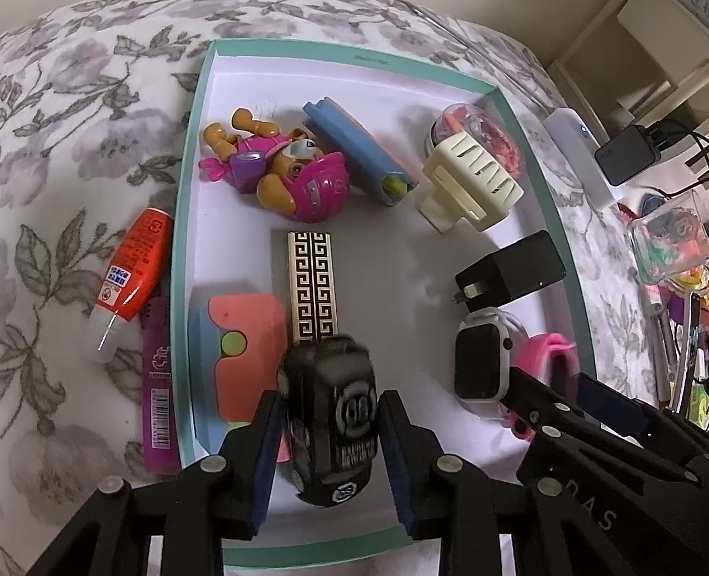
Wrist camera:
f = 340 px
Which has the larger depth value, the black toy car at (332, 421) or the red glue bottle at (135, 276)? the red glue bottle
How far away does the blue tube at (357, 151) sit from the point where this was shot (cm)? approximately 16.2 cm
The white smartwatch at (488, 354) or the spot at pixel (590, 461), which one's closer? the spot at pixel (590, 461)
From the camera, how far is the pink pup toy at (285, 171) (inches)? approximately 5.9 in
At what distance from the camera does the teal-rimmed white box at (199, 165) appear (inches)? approximately 6.3 in
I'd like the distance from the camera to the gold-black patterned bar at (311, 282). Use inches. approximately 6.0 in
